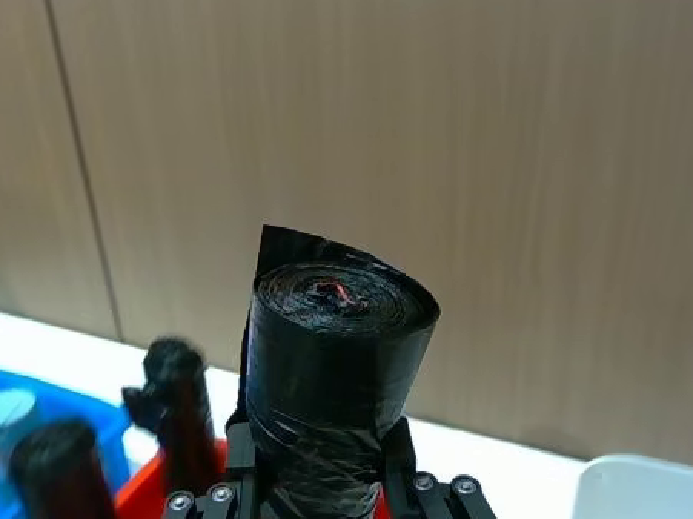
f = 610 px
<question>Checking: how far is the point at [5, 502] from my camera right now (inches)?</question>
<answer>17.9 inches or so.</answer>
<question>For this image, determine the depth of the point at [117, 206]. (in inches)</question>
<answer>The camera is 23.7 inches from the point at [117, 206].</answer>
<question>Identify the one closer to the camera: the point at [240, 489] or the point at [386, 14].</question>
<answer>I'd say the point at [240, 489].</answer>
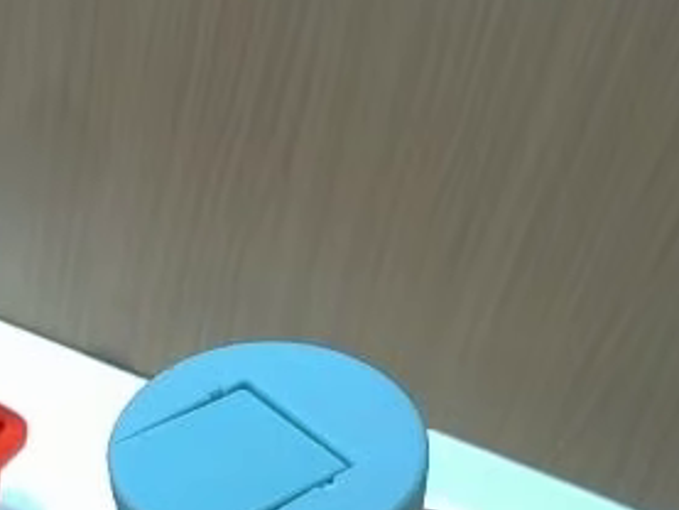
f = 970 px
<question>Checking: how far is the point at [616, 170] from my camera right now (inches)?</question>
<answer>17.9 inches or so.</answer>
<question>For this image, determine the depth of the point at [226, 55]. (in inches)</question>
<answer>The camera is 19.1 inches from the point at [226, 55].</answer>
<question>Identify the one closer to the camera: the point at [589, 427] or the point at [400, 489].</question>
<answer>I'd say the point at [400, 489].</answer>
